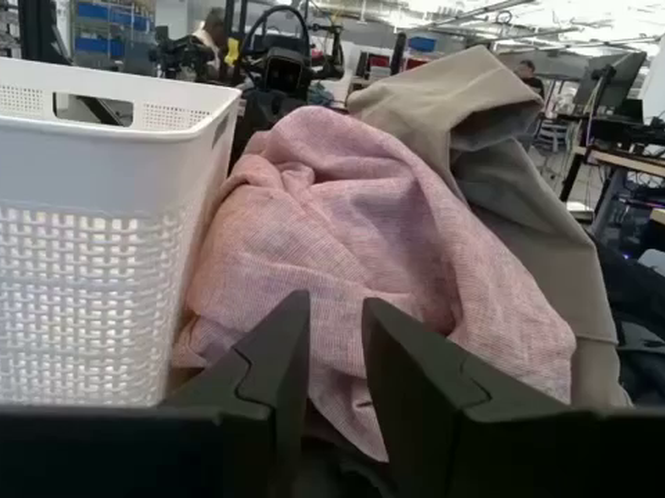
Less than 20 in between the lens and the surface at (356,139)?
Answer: yes
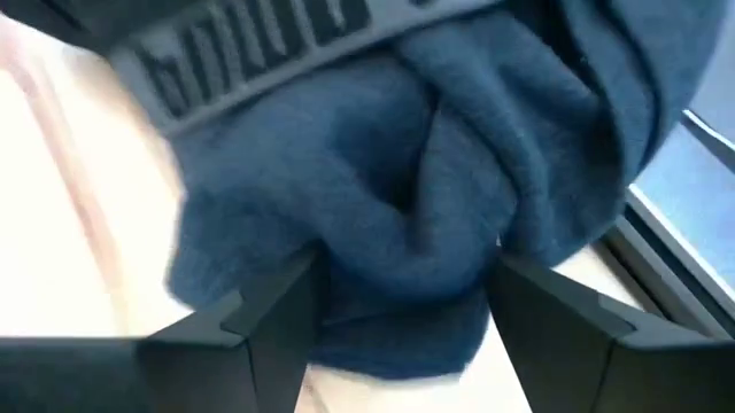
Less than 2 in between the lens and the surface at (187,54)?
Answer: no
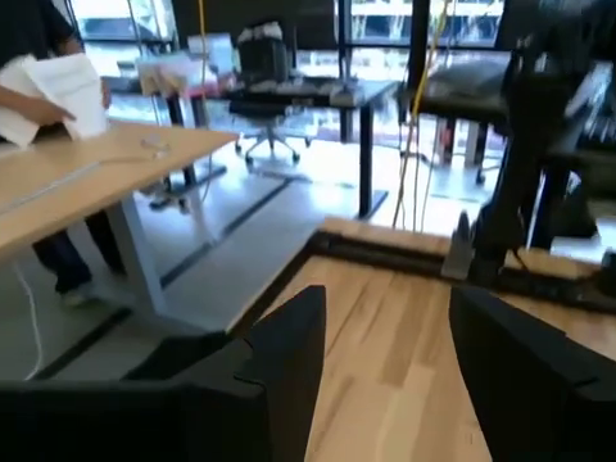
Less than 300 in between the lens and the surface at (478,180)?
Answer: yes
